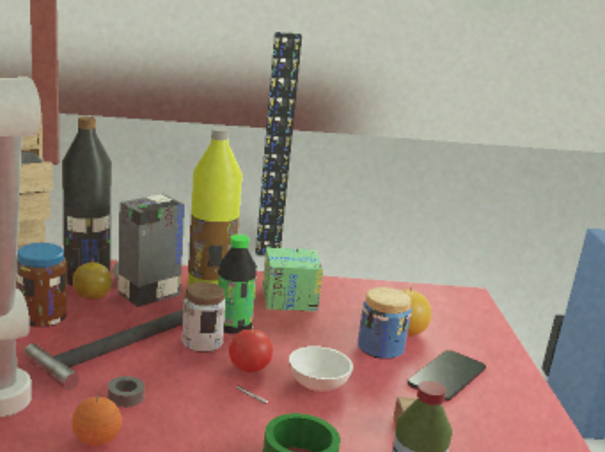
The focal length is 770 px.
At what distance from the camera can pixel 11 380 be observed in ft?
3.306

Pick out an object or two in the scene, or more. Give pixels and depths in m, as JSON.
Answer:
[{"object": "jar", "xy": [384, 323], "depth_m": 1.246}]

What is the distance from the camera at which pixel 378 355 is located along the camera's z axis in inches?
49.83

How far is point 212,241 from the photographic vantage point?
1.367m

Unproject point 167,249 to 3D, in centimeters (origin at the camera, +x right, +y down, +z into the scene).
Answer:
(-24.2, 4.1, 135.6)

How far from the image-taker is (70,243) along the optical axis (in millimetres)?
1372

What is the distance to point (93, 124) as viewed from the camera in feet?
4.360

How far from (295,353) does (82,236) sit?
0.460 meters

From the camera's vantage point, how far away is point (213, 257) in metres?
1.378

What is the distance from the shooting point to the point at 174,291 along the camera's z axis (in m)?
1.400

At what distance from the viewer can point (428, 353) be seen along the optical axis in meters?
1.310

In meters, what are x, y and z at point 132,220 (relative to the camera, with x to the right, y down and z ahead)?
(-0.295, -0.009, 1.309)
